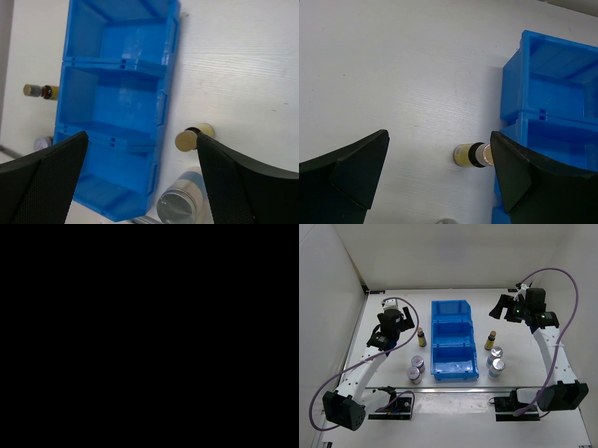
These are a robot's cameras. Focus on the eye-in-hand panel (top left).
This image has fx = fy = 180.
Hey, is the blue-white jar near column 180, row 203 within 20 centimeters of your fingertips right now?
Yes

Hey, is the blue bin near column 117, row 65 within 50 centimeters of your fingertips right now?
Yes

